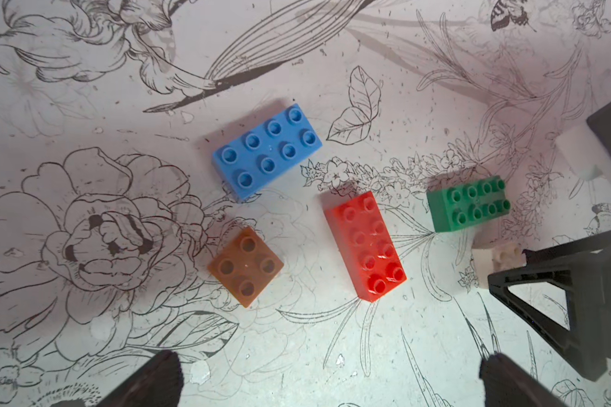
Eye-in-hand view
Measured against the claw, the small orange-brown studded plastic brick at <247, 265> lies left.
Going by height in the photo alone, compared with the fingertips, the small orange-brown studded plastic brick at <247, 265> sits higher.
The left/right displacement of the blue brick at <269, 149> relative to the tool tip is 4.0cm to the left.
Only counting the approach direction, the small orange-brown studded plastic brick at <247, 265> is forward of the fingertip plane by 8.2cm.
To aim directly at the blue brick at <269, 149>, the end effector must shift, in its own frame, up.
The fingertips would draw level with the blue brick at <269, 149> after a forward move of 12.4cm.
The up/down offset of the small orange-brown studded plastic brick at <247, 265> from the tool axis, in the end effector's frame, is 2.8cm down.
